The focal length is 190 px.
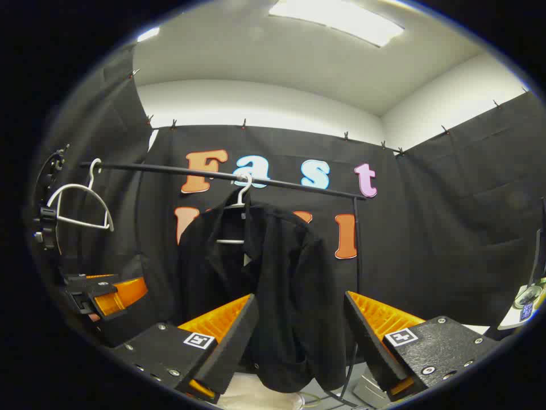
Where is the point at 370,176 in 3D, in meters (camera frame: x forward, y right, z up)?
(1.194, 0.714, 0.248)

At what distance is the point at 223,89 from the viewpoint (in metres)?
1.76

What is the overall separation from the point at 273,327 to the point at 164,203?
3.464 feet

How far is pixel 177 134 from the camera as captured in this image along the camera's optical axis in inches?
45.13

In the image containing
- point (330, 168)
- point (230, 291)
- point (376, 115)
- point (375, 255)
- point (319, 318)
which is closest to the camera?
point (319, 318)

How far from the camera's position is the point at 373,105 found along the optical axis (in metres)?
2.14

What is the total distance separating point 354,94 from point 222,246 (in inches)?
113.24

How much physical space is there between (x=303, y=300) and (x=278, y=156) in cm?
105.5

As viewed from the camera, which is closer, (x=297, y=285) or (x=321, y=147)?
(x=297, y=285)

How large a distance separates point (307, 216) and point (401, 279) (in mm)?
891

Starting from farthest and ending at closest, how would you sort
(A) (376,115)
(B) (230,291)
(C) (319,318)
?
1. (A) (376,115)
2. (B) (230,291)
3. (C) (319,318)

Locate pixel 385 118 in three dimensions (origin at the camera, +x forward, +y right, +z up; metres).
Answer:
(2.193, 1.745, 1.619)

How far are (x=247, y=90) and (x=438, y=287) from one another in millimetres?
2949

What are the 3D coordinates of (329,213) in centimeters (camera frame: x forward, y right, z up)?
(109.2, 35.1, -5.8)

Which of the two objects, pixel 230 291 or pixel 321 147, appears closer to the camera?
pixel 230 291

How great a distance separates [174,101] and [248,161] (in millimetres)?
1504

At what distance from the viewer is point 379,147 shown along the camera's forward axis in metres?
1.32

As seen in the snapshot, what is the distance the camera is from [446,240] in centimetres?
77.8

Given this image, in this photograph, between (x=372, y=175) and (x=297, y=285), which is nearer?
(x=297, y=285)

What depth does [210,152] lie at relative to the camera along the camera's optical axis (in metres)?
1.13

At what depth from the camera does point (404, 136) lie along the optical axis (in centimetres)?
184.7

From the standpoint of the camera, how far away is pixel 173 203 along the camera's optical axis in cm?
101.9

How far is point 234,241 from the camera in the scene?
1.353ft
